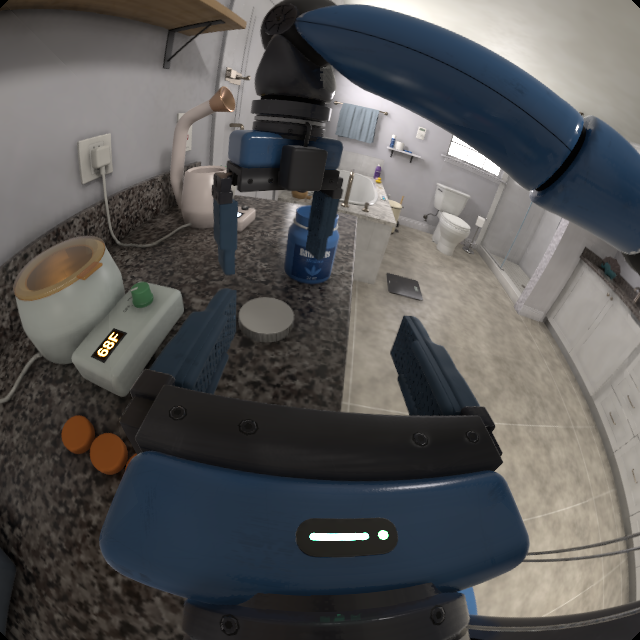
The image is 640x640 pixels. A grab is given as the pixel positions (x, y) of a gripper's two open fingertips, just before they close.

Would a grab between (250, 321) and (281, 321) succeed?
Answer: No

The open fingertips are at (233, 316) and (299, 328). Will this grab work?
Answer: Yes

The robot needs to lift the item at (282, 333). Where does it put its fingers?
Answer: [[231, 319], [300, 322]]

